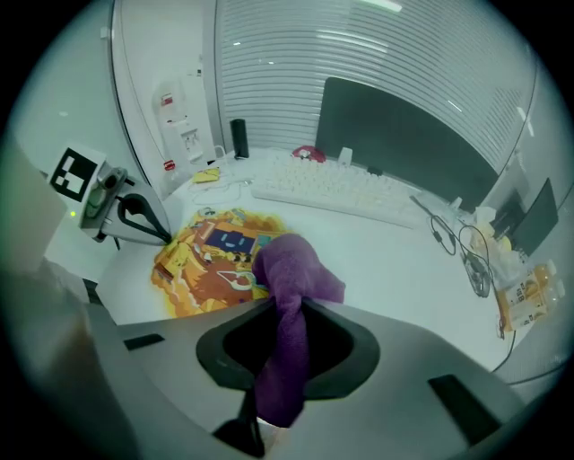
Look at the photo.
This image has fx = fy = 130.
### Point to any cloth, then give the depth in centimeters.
(292, 269), 11.3 centimetres

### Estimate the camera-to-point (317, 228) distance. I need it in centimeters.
22.2

